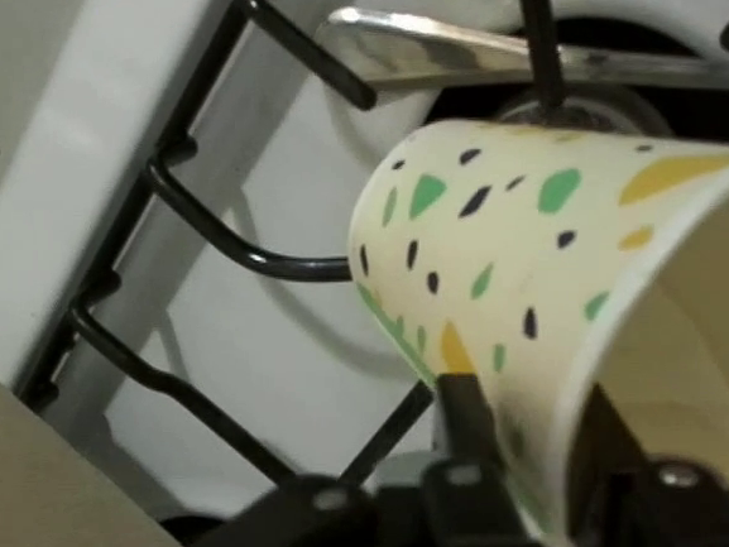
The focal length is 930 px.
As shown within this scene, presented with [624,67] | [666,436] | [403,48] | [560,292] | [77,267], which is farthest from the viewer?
[77,267]

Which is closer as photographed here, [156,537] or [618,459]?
[618,459]

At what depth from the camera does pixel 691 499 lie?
121mm

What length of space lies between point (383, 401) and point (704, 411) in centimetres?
13.3

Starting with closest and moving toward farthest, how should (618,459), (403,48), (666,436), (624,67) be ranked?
(618,459)
(666,436)
(624,67)
(403,48)

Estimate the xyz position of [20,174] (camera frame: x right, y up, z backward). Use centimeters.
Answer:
(-11.8, 3.4, -31.8)

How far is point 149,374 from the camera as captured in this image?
29.0 cm

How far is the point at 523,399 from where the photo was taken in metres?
0.164

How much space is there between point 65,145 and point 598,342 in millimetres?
218

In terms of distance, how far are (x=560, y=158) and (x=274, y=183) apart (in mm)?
144

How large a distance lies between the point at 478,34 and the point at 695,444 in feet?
0.432

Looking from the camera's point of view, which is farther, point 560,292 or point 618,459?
point 560,292

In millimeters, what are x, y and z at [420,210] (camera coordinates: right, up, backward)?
(13, 14, -214)

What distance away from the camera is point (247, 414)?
34.5 cm

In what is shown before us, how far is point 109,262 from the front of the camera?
0.320 meters

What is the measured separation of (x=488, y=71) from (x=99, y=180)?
0.132 metres

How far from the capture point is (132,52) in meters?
0.291

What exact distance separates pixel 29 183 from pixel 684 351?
0.220m

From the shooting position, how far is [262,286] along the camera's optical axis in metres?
0.327

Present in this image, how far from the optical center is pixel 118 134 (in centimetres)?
30.2

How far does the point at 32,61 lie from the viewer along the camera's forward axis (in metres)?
0.301

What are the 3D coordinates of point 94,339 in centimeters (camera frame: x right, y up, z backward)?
(-8.6, -2.1, -29.2)

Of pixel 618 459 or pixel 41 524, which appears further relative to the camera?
pixel 41 524
